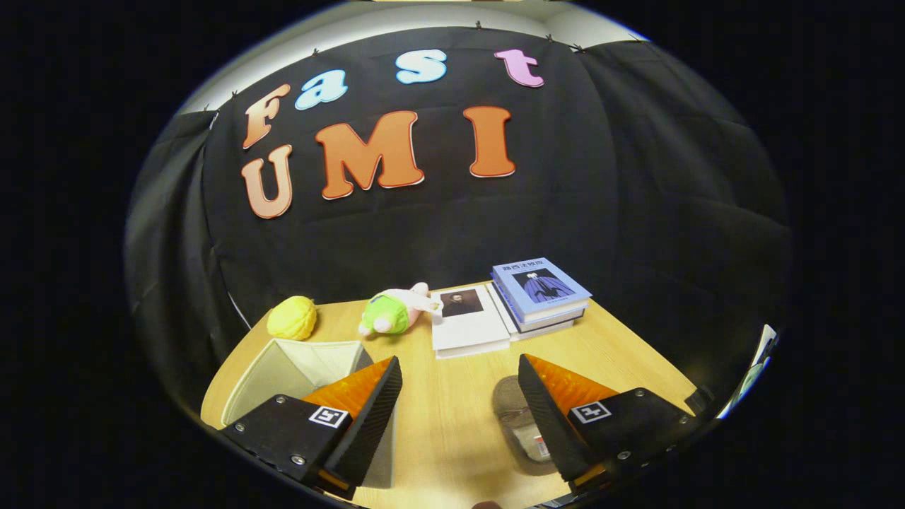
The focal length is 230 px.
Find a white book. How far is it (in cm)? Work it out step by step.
Location: (469, 331)
Edges: (432, 326), (499, 316)
Apparent size = √((499 − 432)² + (326 − 316)²) = 68 px
True size ≈ 15.3 cm
Depth = focal length × true size / apparent size = 230 × 15.3 / 68 = 51.8 cm
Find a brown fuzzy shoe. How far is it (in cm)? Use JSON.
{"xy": [510, 405], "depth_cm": 25.7}
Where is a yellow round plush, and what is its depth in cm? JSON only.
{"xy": [293, 315], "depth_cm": 49.5}
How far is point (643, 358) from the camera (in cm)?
32.2
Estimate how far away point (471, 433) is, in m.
0.258
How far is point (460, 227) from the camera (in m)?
0.778
